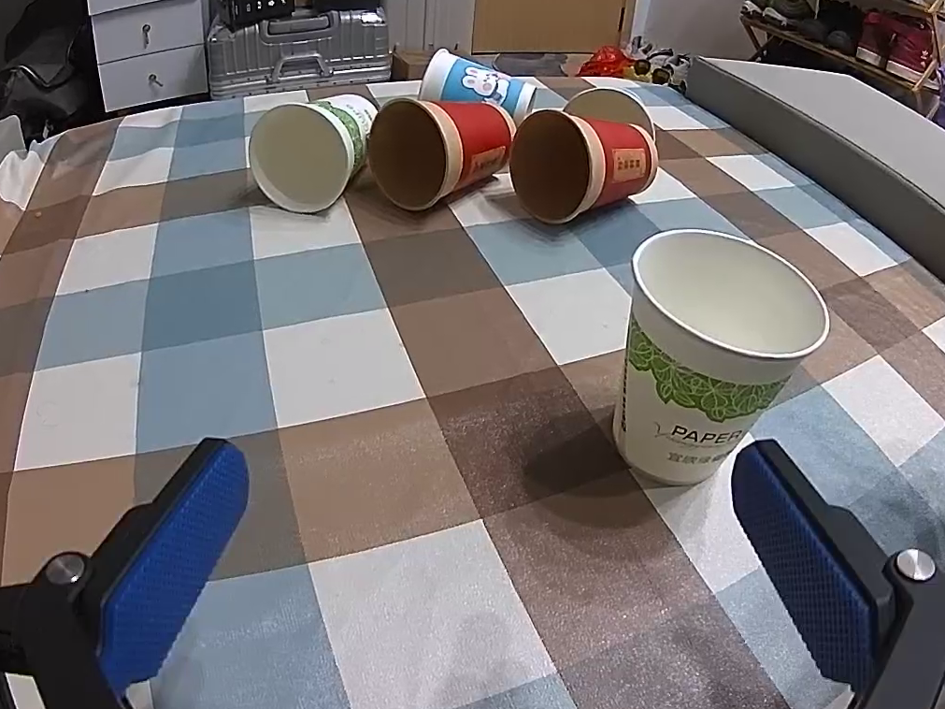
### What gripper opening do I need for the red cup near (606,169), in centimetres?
approximately 6 cm

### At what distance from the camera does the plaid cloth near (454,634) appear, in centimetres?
approximately 16 cm

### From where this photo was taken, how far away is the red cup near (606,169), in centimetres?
approximately 33 cm

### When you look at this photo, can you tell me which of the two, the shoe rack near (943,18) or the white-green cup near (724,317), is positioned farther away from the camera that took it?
the shoe rack

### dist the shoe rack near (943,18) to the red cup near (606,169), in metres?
approximately 1.34 m

